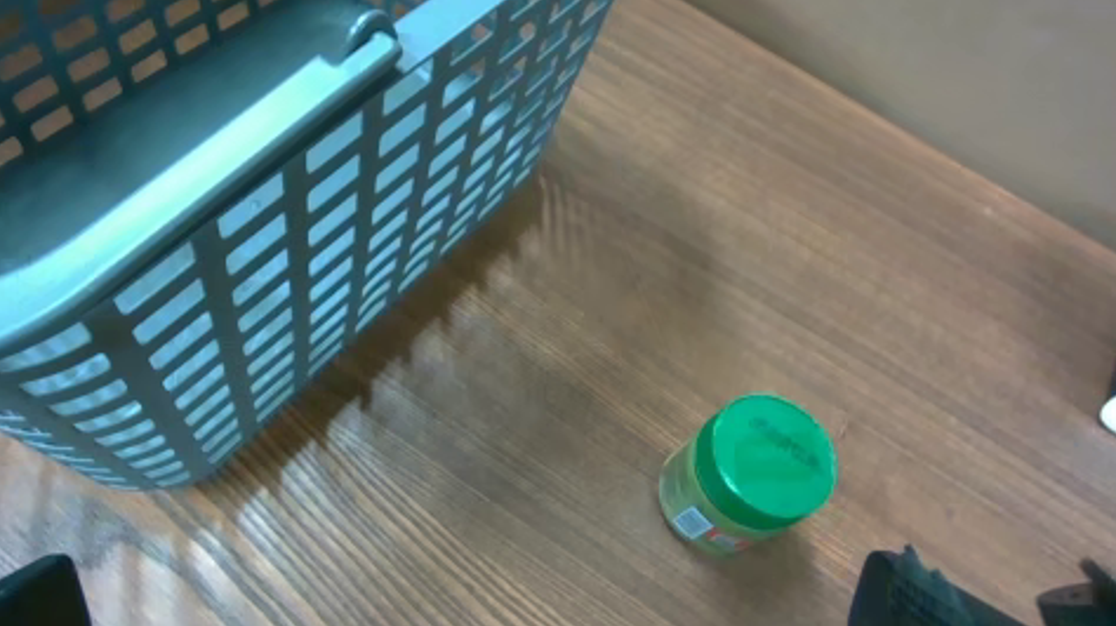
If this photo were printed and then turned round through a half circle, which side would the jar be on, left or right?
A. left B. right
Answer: A.
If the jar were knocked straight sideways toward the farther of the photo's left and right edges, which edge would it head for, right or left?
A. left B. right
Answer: A.
